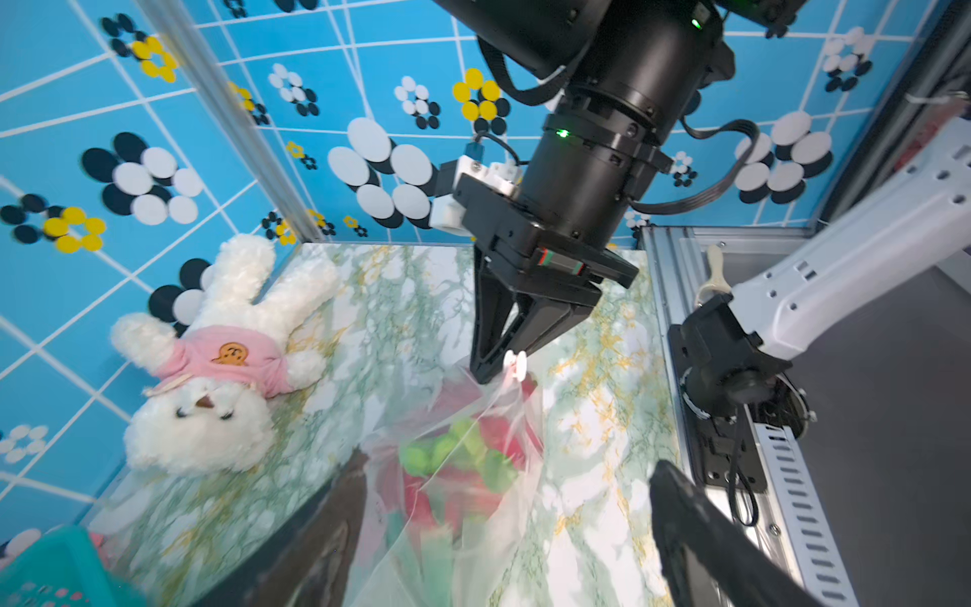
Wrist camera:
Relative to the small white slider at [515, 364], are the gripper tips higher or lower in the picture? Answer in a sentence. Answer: The gripper tips are lower in the picture.
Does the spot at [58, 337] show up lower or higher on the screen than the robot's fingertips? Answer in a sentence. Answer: The spot at [58, 337] is higher in the photo.
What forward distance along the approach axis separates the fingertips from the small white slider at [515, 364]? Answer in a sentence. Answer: The forward distance from the fingertips along the tool axis to the small white slider at [515, 364] is 9.3 centimetres.
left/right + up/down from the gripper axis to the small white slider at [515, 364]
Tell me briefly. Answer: It's 0.8 centimetres to the right and 3.8 centimetres down.
